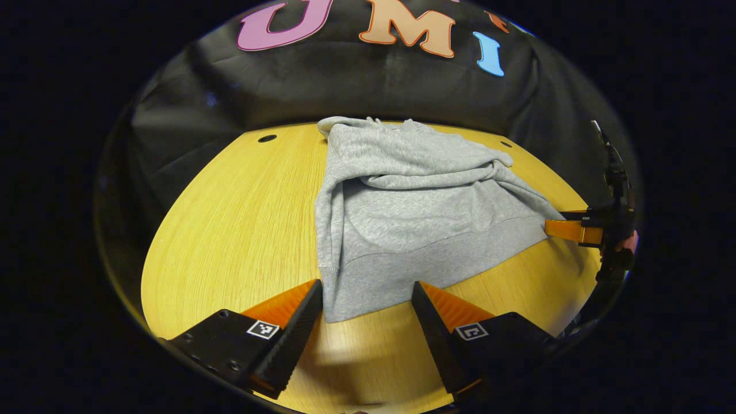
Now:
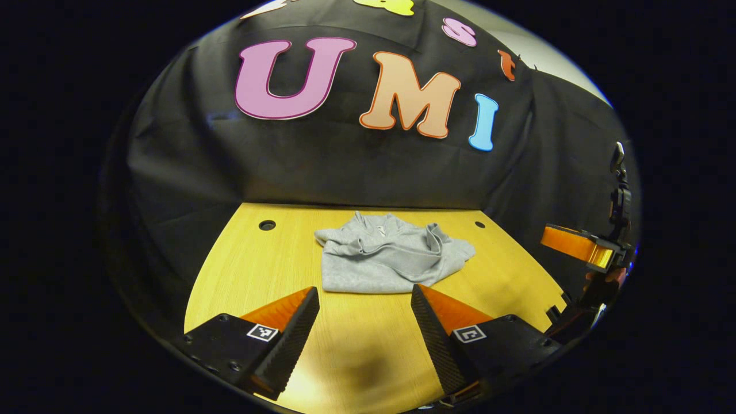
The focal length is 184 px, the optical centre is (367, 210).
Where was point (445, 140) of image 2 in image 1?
[453, 59]
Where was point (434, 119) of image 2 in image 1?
[437, 41]
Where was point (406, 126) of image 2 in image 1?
[408, 43]
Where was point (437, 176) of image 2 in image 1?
[451, 92]
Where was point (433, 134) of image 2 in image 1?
[438, 52]
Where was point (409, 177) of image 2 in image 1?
[420, 89]
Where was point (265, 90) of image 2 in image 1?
[265, 31]
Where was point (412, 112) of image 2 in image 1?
[412, 33]
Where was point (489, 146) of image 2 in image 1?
[500, 72]
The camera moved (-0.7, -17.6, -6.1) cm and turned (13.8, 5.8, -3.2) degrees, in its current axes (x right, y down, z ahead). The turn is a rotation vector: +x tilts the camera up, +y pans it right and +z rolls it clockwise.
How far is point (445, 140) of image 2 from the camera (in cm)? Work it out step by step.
Same point in image 1: (453, 59)
Lens distortion: too large to triangulate
Depth by eye ≈ 56.3 cm
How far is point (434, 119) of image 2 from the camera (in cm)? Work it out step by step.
Same point in image 1: (437, 41)
Lens distortion: too large to triangulate
Depth by eye ≈ 50.6 cm
